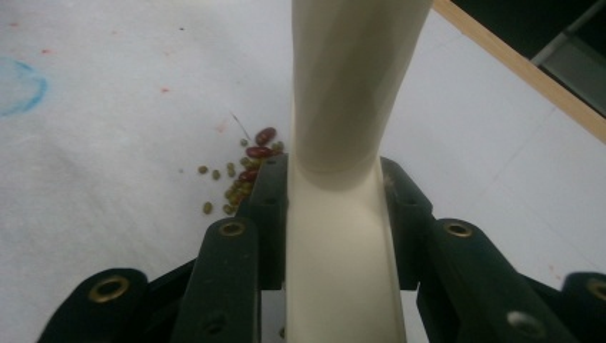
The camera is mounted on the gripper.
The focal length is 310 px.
Q: camera to the cream brush at pixel column 343, row 215 distance pls
(a) 89.0 centimetres
(b) 8.6 centimetres
(c) 18.7 centimetres
(d) 40.8 centimetres
A: b
Q: Who's closer to the camera, point column 160, row 177 or point column 272, row 230?
(a) point column 160, row 177
(b) point column 272, row 230
A: b
Q: Calculate the distance from the cream brush at pixel column 343, row 215 to point column 160, row 177.
(a) 6.1 centimetres
(b) 1.7 centimetres
(c) 3.2 centimetres
(d) 11.5 centimetres
A: d
Q: In terms of distance from the camera, by what margin does point column 196, row 87 exceed point column 448, row 227?
(a) 12.8 centimetres
(b) 6.2 centimetres
(c) 8.9 centimetres
(d) 4.3 centimetres
A: a
